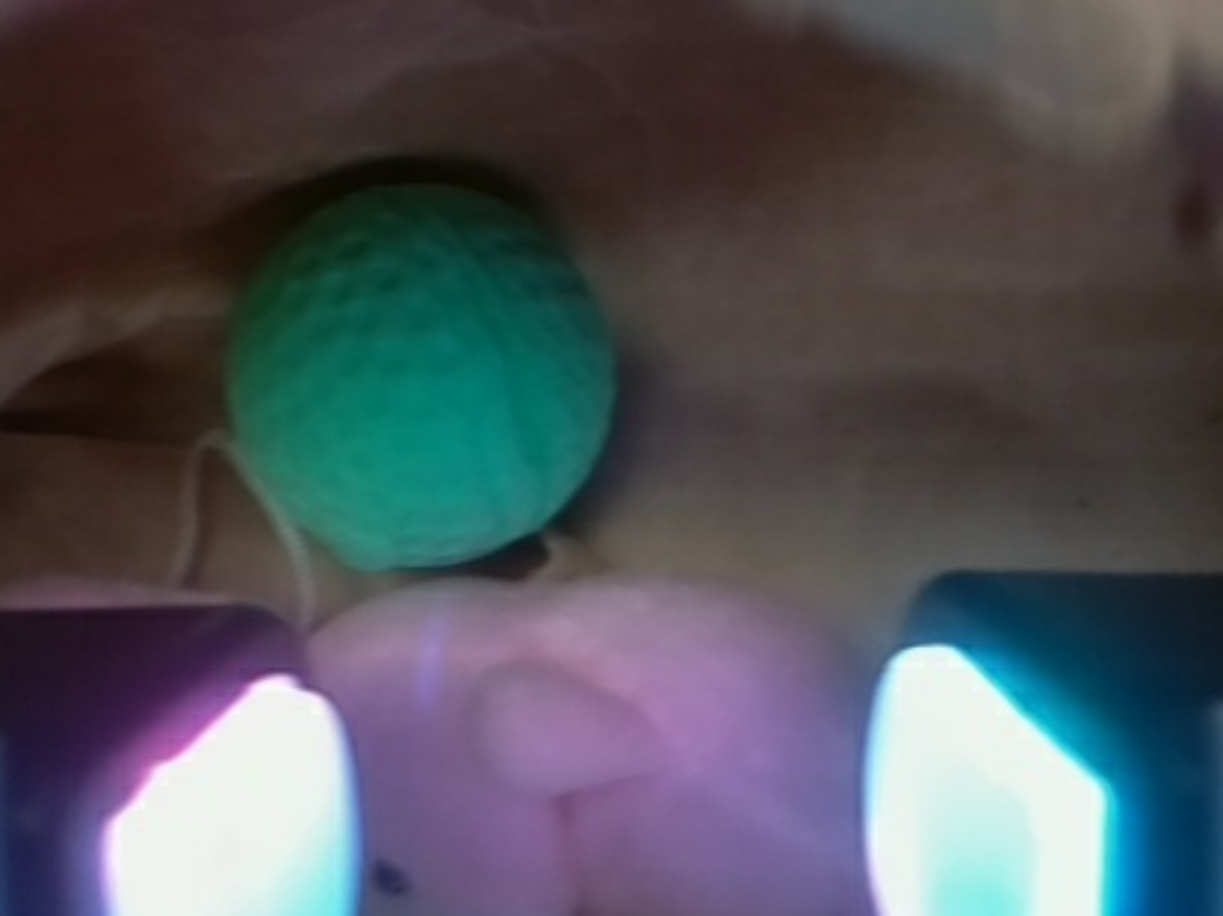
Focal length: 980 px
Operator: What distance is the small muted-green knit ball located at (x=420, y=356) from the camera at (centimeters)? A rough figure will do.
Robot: 10 centimeters
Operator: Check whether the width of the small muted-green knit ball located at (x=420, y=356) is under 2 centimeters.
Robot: no
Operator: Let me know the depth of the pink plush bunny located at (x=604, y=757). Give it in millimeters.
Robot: 86 millimeters
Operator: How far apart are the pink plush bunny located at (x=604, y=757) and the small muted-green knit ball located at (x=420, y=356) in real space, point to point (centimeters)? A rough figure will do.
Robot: 4 centimeters
